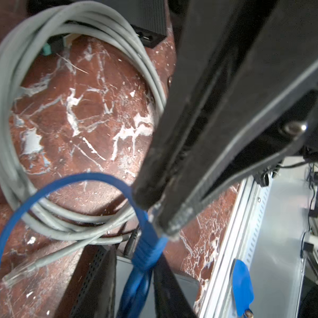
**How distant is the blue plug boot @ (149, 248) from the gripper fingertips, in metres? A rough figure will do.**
roughly 0.02 metres

